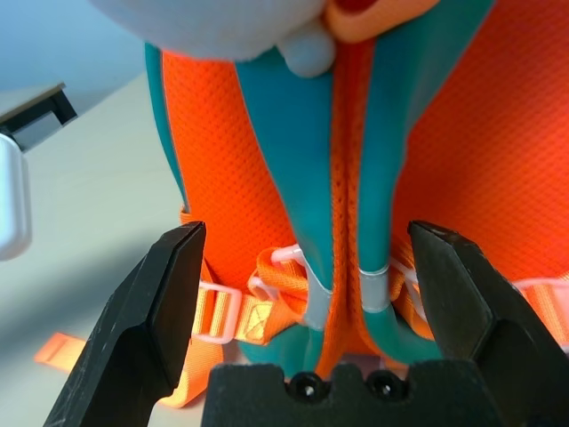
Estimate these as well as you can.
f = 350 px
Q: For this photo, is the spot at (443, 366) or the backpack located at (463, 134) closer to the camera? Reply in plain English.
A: Of the spot at (443, 366) and the backpack located at (463, 134), nearest the camera position is the spot at (443, 366).
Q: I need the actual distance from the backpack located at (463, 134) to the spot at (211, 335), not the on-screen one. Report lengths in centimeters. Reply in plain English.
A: The vector from the backpack located at (463, 134) to the spot at (211, 335) has a length of 15.9 cm.
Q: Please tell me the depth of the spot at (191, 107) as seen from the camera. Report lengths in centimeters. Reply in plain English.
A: The estimated depth of the spot at (191, 107) from the camera is 14.9 cm.
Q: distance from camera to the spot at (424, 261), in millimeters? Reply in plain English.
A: The estimated depth of the spot at (424, 261) from the camera is 112 mm.
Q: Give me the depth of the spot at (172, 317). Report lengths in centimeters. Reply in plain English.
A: The distance between the lens and the spot at (172, 317) is 8.8 cm.
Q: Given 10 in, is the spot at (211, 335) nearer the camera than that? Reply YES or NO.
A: YES
